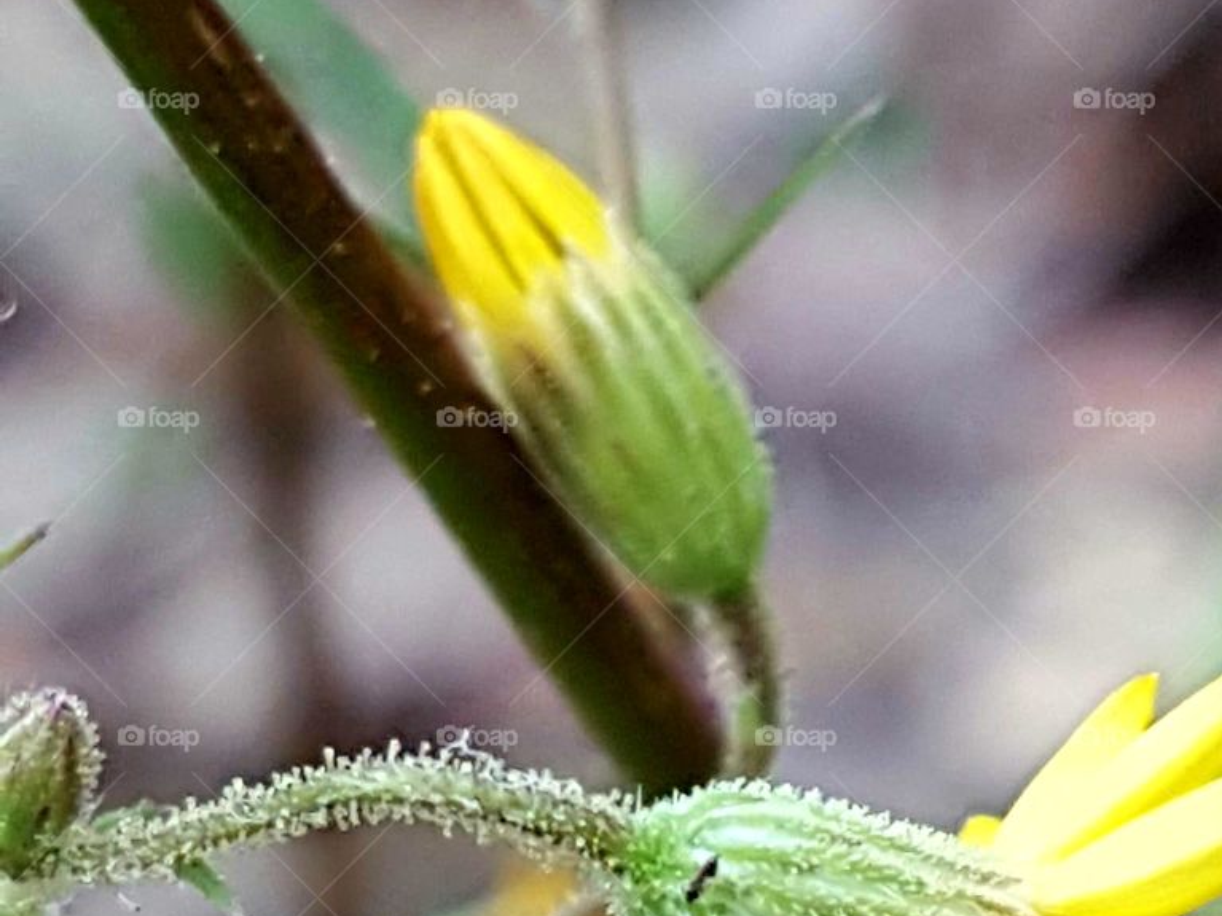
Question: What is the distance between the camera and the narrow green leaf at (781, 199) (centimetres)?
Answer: The narrow green leaf at (781, 199) has a depth from the camera of 7 cm.

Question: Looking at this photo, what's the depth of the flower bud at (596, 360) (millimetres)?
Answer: The camera sees the flower bud at (596, 360) at a depth of 62 mm.

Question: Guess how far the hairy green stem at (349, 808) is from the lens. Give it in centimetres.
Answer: The hairy green stem at (349, 808) is at a depth of 5 cm.

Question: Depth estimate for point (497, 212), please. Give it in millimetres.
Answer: Along the camera's viewing axis, point (497, 212) is 61 mm out.

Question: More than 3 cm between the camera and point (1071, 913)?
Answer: yep

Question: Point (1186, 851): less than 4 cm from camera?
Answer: nope

